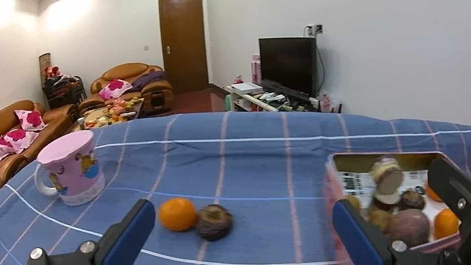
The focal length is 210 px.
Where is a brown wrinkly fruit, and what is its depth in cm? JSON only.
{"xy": [214, 222], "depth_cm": 19.3}
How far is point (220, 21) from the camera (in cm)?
319.3
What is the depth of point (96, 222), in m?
0.203
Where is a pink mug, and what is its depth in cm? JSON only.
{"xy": [71, 171], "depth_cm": 21.4}
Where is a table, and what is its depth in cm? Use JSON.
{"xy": [249, 153], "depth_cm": 29.1}
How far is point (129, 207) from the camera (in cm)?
23.3
